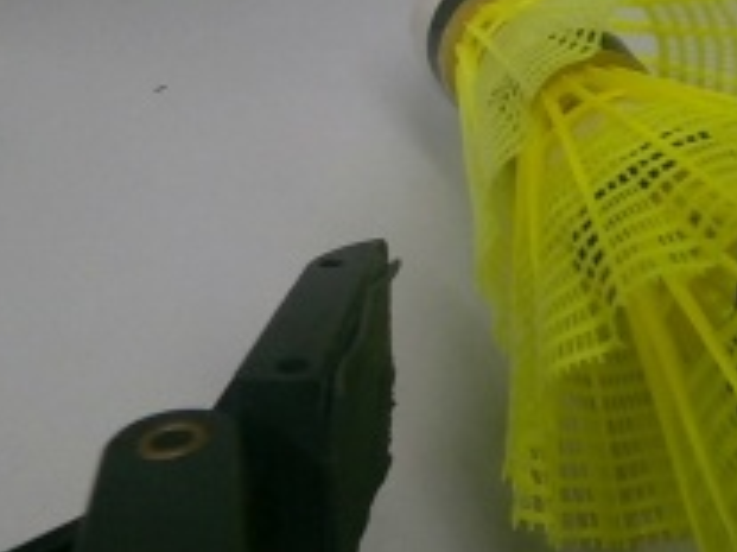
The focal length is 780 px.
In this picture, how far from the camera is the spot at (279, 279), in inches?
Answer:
6 inches, roughly.
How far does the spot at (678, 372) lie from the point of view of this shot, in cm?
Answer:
It's 6 centimeters away.
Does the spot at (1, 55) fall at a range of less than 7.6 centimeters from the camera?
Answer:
No.
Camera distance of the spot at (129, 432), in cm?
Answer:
7 centimeters.
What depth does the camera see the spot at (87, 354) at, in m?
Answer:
Looks like 0.14 meters.
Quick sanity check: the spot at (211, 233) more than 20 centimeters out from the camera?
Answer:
No.
